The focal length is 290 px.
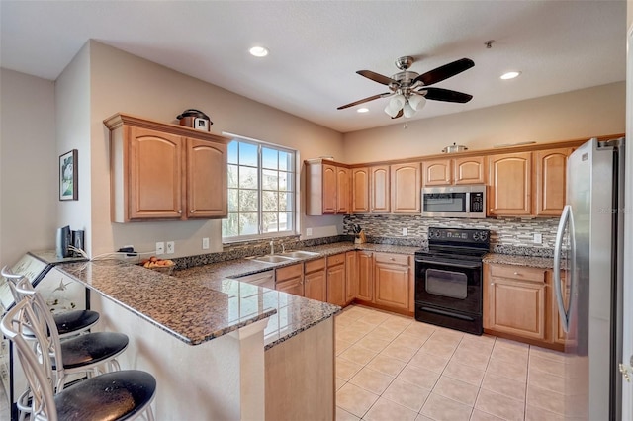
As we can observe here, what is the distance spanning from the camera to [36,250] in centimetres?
275

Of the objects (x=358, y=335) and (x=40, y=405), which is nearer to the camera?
(x=40, y=405)

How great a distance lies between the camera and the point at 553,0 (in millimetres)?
1816

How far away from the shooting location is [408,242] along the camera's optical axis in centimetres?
438

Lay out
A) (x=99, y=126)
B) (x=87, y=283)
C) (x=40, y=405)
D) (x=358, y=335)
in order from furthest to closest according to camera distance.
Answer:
1. (x=358, y=335)
2. (x=99, y=126)
3. (x=87, y=283)
4. (x=40, y=405)

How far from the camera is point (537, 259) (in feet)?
10.8

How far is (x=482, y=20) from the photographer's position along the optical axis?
6.63ft

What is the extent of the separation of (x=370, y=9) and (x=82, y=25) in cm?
202

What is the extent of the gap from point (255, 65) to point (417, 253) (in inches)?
113

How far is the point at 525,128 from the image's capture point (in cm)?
356

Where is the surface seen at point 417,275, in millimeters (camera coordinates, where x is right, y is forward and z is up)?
(1303, 3732, -833)

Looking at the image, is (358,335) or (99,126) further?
(358,335)

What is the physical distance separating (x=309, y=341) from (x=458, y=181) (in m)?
3.07

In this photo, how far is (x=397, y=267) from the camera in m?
3.96

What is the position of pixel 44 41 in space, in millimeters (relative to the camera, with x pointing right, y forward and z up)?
(-2109, 2248, 1313)

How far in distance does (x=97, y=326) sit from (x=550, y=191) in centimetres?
447

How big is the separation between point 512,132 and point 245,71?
3.28 metres

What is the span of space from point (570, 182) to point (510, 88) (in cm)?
195

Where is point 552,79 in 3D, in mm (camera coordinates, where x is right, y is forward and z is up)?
(2406, 2963, 1337)

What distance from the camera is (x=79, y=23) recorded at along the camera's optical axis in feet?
6.69

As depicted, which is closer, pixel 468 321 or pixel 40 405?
pixel 40 405

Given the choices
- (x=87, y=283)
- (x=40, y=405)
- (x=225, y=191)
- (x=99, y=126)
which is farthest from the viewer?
(x=225, y=191)

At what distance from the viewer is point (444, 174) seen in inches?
150
